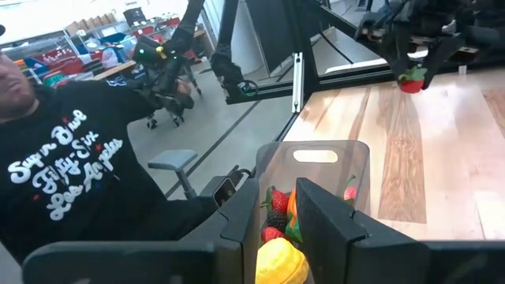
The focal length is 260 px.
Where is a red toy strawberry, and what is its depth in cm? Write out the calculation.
Location: (411, 79)
Endpoints: (408, 93), (414, 66)
Size in the image = sqrt((414 - 408)^2 + (93 - 66)^2) = 28 px
Actual size: about 3.8 cm
Distance = focal length * actual size / size in the image = 260 * 3.8 / 28 = 35.3 cm
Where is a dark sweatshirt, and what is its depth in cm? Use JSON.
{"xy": [81, 194], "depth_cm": 69.1}
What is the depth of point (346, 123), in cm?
48.1
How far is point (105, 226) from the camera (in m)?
0.719
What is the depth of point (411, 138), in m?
0.380
